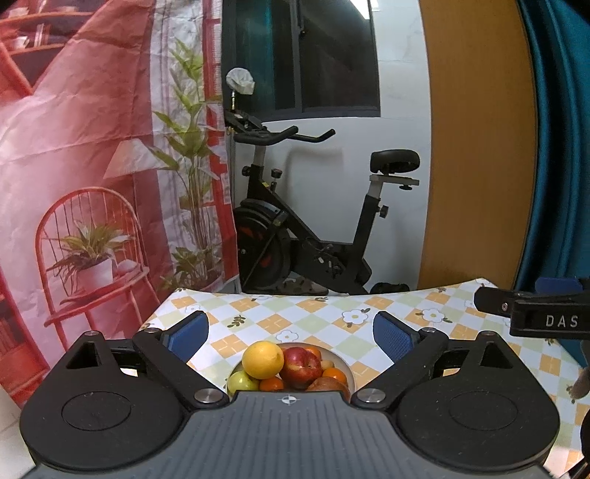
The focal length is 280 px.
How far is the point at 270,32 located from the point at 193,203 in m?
1.34

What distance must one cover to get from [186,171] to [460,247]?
1.00 meters

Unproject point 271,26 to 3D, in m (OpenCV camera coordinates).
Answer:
(-0.121, -1.497, 1.400)

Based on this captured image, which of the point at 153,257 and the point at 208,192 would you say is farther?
the point at 208,192

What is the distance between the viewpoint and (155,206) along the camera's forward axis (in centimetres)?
92.5

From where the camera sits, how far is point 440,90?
0.55 meters

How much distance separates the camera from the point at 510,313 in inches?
5.36

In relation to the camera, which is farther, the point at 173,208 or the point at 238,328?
the point at 173,208

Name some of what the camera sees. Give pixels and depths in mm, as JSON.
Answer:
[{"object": "heaped fruit bowl", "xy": [349, 370], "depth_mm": 396}]

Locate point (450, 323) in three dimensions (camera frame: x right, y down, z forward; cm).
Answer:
(34.4, 15.8, 50.3)

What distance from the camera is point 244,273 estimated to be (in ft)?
4.93

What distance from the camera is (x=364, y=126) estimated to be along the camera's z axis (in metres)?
1.22

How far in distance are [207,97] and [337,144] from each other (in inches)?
26.88

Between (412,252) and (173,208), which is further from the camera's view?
(412,252)

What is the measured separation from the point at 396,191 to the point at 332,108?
57.6 centimetres

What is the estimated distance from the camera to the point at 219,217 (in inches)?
48.13

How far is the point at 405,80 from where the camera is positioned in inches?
40.83

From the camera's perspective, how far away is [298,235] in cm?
128.3
